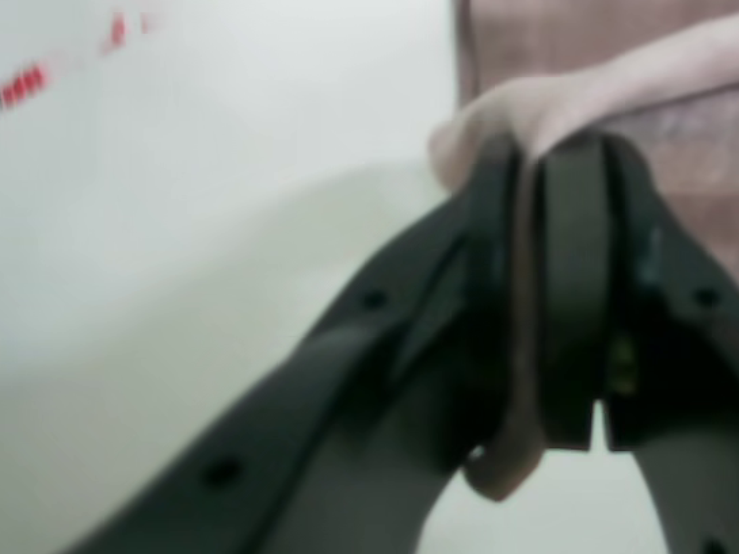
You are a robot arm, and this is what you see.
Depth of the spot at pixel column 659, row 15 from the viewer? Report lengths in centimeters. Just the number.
17.4
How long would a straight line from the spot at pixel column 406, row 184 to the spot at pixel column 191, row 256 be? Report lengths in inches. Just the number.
3.2
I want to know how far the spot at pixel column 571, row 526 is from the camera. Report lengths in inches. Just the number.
8.1
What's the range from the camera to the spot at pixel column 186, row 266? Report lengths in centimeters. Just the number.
26.4
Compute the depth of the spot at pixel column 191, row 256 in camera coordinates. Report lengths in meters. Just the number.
0.263
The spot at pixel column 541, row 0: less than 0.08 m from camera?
no
